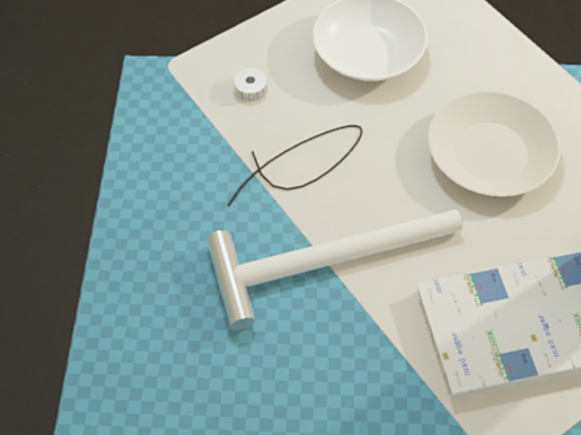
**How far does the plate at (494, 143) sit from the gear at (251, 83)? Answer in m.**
That's roughly 0.313m.

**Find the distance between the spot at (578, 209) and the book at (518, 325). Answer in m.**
The distance is about 0.181m.

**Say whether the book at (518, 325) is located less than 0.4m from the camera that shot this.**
no

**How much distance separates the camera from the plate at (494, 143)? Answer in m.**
Looks like 1.111m.

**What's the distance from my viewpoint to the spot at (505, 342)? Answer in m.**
0.961m, roughly.

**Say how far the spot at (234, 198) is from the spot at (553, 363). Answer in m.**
It comes to 0.396m.

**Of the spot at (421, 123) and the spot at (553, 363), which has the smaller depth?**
The spot at (553, 363).

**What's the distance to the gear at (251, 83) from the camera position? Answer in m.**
It's 1.169m away.

